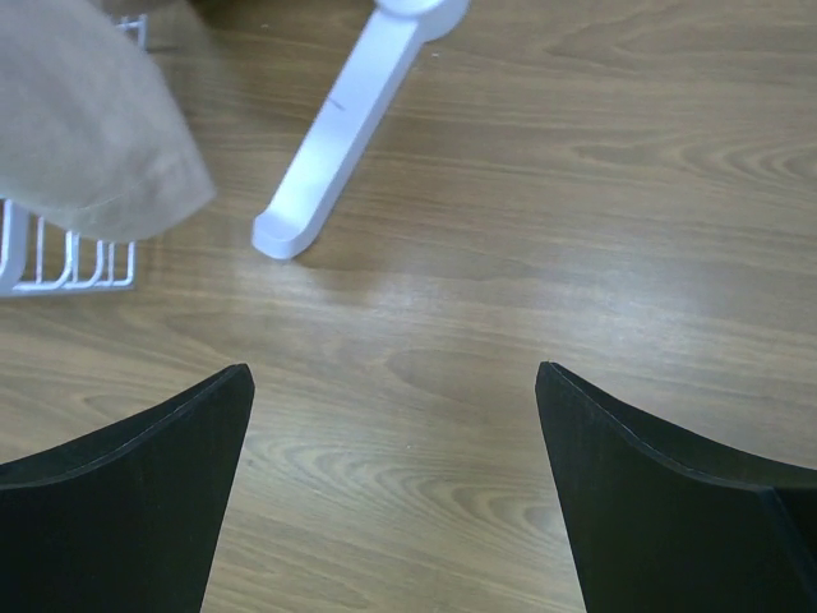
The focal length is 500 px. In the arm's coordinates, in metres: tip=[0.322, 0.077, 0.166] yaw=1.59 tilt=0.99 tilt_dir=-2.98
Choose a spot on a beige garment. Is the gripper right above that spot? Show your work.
Beige garment: at (100, 158)
Where the gripper would land: (458, 368)
Offset right in the image ≈ -0.096 m
Offset up in the image ≈ 0.071 m
Image right, in the arm's axes = (cos(yaw), sin(yaw)) = (cos(1.59), sin(1.59)) = (-0.019, 1.000)
Image up, in the arm's axes = (-sin(yaw), cos(yaw)) = (-1.000, -0.019)
Move = offset right × image right + offset up × image up = -0.096 × (-0.019, 1.000) + 0.071 × (-1.000, -0.019) = (-0.069, -0.097) m
New position = tip + move = (0.322, 0.077) + (-0.069, -0.097) = (0.253, -0.020) m
Length of the move = √((-0.069)² + (-0.097)²) = 0.119 m
Lined up (within 0.02 m)? 0.119 ≥ 0.02, so no
